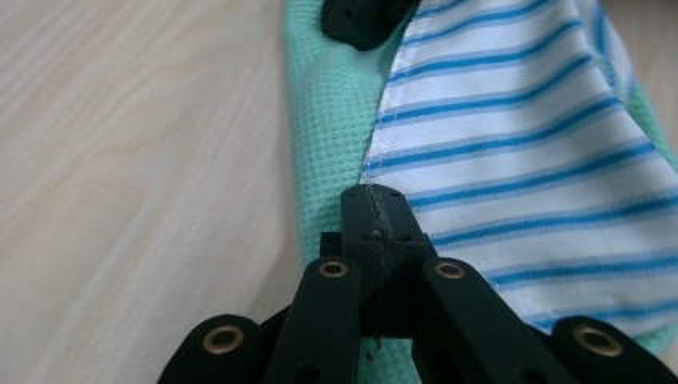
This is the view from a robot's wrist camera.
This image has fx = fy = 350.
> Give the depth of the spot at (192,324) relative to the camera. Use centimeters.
10.4 cm
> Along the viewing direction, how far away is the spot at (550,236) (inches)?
4.0 in
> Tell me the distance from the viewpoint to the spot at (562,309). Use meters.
0.096 m
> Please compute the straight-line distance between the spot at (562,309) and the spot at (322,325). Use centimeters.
7.9 cm
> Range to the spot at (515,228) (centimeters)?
10.3 cm
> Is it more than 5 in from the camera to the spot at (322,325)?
no
